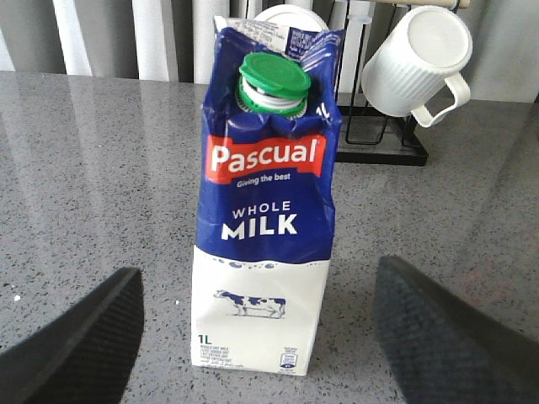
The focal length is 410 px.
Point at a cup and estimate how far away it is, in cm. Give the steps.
Location: (422, 56)
Endpoints: (386, 39), (466, 101)
Span in the image = sqrt((466 - 386)^2 + (101 - 39)^2) = 101 px
Actual span ≈ 9.9 cm
Depth = focal length * actual span / span in the image = 410 * 9.9 / 101 = 40.2 cm
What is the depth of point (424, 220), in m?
0.41
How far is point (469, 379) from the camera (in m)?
0.07
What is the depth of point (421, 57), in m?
0.39
